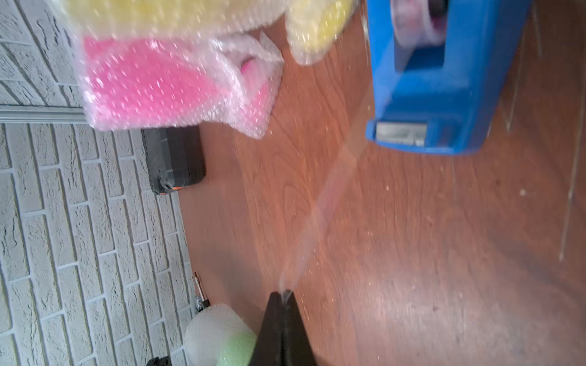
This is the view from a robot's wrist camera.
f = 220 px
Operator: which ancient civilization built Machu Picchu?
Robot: the Inca
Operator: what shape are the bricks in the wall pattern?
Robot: rectangular
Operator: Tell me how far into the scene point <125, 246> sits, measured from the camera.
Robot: 67.8 cm
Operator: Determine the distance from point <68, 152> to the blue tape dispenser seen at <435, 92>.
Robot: 90.9 cm
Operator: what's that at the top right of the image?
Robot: a tape dispenser
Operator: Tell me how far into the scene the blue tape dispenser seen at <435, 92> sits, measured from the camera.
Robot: 10.8 cm
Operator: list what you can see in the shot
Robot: A blue tape dispenser, bubble-wrapped pink and yellow items, a black object, a pale green and white wrapped item, a dark gripper tip, a wooden surface and a white brick-pattern wall.
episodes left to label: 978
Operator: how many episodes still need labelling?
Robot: 978 episodes
